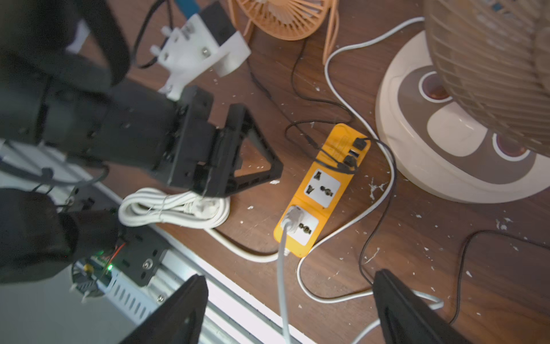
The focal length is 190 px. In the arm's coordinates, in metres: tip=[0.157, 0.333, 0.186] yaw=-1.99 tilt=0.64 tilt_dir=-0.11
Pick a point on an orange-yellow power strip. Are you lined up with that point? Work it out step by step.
Orange-yellow power strip: pixel (323, 185)
Going straight down, the gripper lands at: (307, 236)
Offset right in the image ≈ 0.021 m
Offset up in the image ≈ 0.056 m
Image right, in the arm's axes = (cos(yaw), sin(yaw)) = (cos(-1.99), sin(-1.99)) = (-0.407, -0.913)
Image up, in the arm's axes = (-sin(yaw), cos(yaw)) = (0.913, -0.407)
Move = offset right × image right + offset up × image up = 0.021 × (-0.407, -0.913) + 0.056 × (0.913, -0.407) = (0.043, -0.042) m
Goal = tip + move = (0.157, 0.333) + (0.043, -0.042) = (0.200, 0.291) m
Length of the move = √(0.043² + (-0.042)²) = 0.060 m
Lined up (within 0.02 m)? 0.060 ≥ 0.02, so no
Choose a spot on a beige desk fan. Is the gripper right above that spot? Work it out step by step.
Beige desk fan: pixel (289, 19)
Going straight down, the gripper lands at: (307, 236)
Offset right in the image ≈ -0.020 m
Offset up in the image ≈ 0.256 m
Image right, in the arm's axes = (cos(yaw), sin(yaw)) = (cos(-1.99), sin(-1.99)) = (-0.407, -0.913)
Image up, in the arm's axes = (-sin(yaw), cos(yaw)) = (0.913, -0.407)
Move = offset right × image right + offset up × image up = -0.020 × (-0.407, -0.913) + 0.256 × (0.913, -0.407) = (0.242, -0.086) m
Goal = tip + move = (0.157, 0.333) + (0.242, -0.086) = (0.399, 0.247) m
Length of the move = √(0.242² + (-0.086)²) = 0.257 m
Lined up (within 0.02 m)? 0.257 ≥ 0.02, so no
